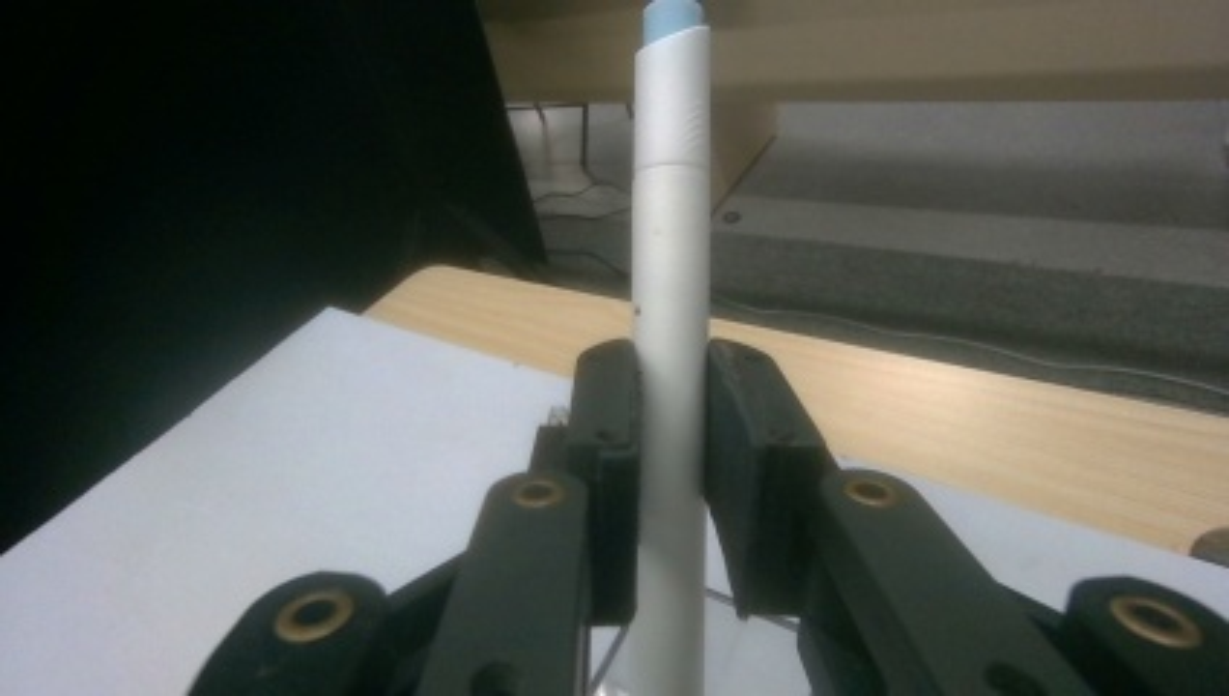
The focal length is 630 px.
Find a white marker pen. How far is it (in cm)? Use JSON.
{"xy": [668, 291], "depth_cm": 9.1}
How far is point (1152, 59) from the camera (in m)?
1.182
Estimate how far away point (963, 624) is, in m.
0.050
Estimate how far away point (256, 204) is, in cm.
99.2
